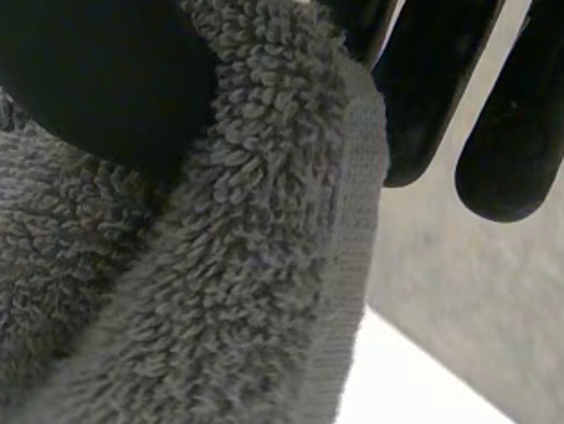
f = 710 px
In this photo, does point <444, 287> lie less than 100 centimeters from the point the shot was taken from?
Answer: yes
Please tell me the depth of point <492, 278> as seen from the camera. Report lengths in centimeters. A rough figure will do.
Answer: roughly 70 centimeters
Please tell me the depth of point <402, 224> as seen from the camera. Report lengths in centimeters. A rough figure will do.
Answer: roughly 76 centimeters
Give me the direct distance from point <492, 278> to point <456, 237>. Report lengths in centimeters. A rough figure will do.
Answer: roughly 6 centimeters
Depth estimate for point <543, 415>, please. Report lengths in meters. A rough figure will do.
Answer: roughly 0.66 meters
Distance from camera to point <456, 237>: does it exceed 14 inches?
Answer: yes
